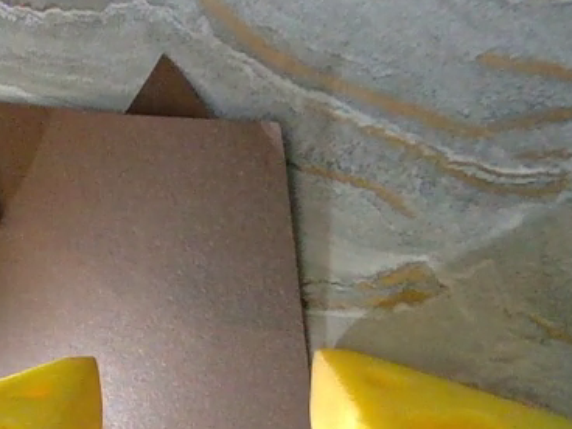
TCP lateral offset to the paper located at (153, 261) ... 0.9 centimetres left
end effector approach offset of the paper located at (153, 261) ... 1.9 centimetres
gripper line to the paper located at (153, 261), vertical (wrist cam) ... 0.9 centimetres up
